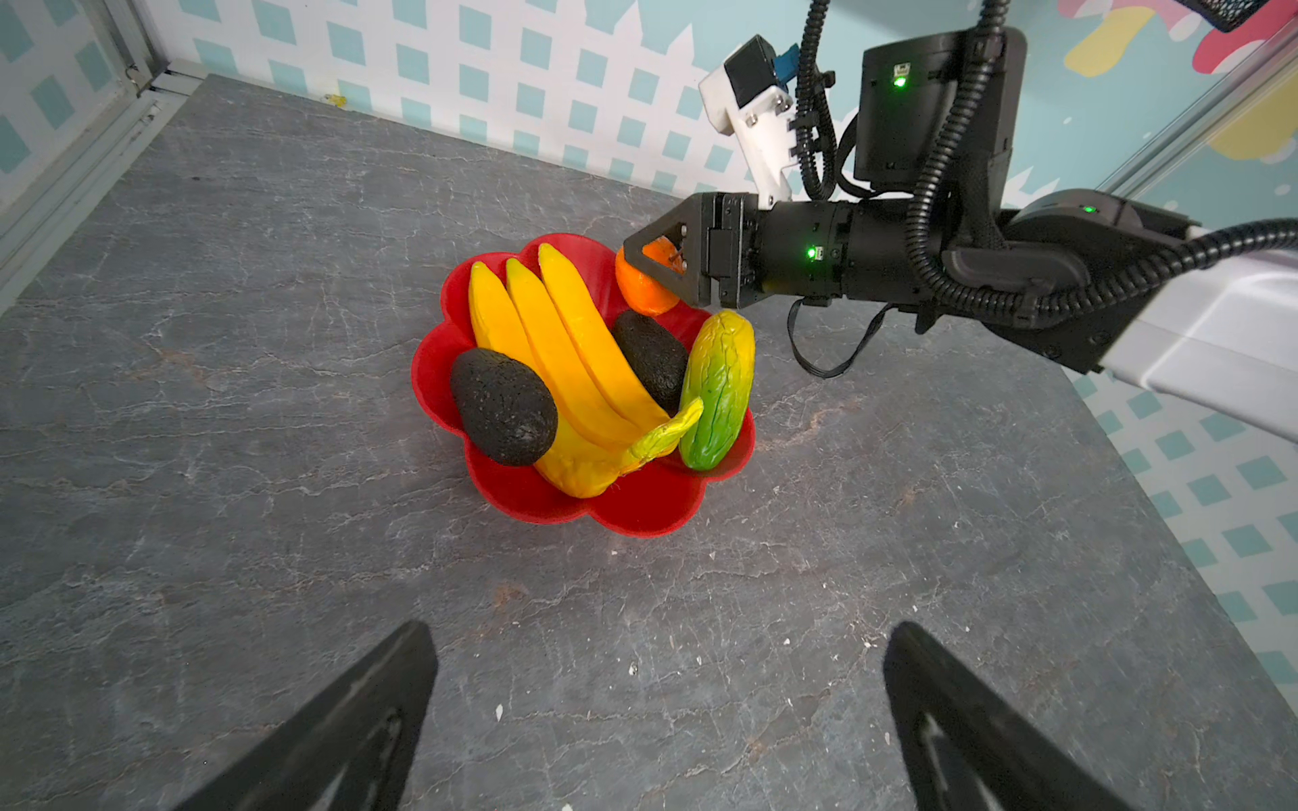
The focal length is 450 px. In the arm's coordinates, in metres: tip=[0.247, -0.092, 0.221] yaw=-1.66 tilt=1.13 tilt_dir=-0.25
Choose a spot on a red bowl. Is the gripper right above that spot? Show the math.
Red bowl: at (651, 499)
Spot straight below the gripper: (529, 715)
Gap right in the image ≈ 0.060 m
Gap up in the image ≈ 0.114 m
Image right, in the arm's axes = (cos(yaw), sin(yaw)) = (cos(-1.66), sin(-1.66)) = (-0.089, -0.996)
Image up, in the arm's axes = (-sin(yaw), cos(yaw)) = (0.996, -0.089)
Move = gap right × image right + gap up × image up = 0.060 × (-0.089, -0.996) + 0.114 × (0.996, -0.089) = (0.108, -0.070) m
Goal = tip + move = (0.247, -0.092) + (0.108, -0.070) = (0.355, -0.162) m
Distance to move = √(0.108² + (-0.070)²) = 0.129 m
Lined up (within 0.02 m)? 0.129 ≥ 0.02, so no
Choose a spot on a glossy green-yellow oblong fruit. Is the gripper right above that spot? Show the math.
Glossy green-yellow oblong fruit: at (723, 356)
Spot straight below the gripper: (529, 715)
Gap right in the image ≈ 0.099 m
Gap up in the image ≈ 0.202 m
Image right, in the arm's axes = (cos(yaw), sin(yaw)) = (cos(-1.66), sin(-1.66)) = (-0.089, -0.996)
Image up, in the arm's axes = (-sin(yaw), cos(yaw)) = (0.996, -0.089)
Move = gap right × image right + gap up × image up = 0.099 × (-0.089, -0.996) + 0.202 × (0.996, -0.089) = (0.192, -0.117) m
Goal = tip + move = (0.247, -0.092) + (0.192, -0.117) = (0.439, -0.209) m
Distance to move = √(0.192² + (-0.117)²) = 0.225 m
Lined up (within 0.02 m)? 0.225 ≥ 0.02, so no
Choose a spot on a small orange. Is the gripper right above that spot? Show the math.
Small orange: at (646, 299)
Spot straight below the gripper: (529, 715)
Gap right in the image ≈ 0.046 m
Gap up in the image ≈ 0.261 m
Image right, in the arm's axes = (cos(yaw), sin(yaw)) = (cos(-1.66), sin(-1.66)) = (-0.089, -0.996)
Image up, in the arm's axes = (-sin(yaw), cos(yaw)) = (0.996, -0.089)
Move = gap right × image right + gap up × image up = 0.046 × (-0.089, -0.996) + 0.261 × (0.996, -0.089) = (0.256, -0.069) m
Goal = tip + move = (0.247, -0.092) + (0.256, -0.069) = (0.503, -0.161) m
Distance to move = √(0.256² + (-0.069)²) = 0.265 m
Lined up (within 0.02 m)? 0.265 ≥ 0.02, so no
